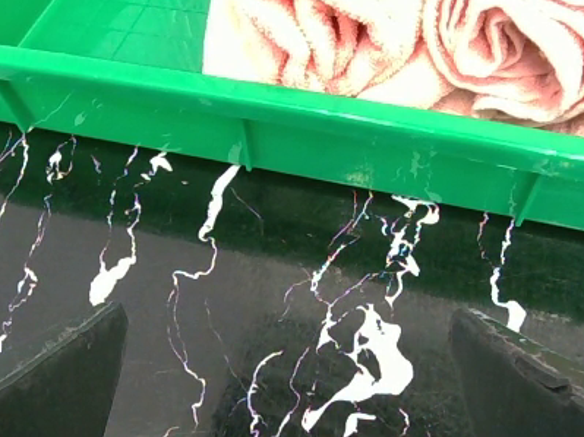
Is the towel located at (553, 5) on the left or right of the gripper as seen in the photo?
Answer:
right
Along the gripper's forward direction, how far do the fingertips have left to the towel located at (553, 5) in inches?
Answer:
5.0
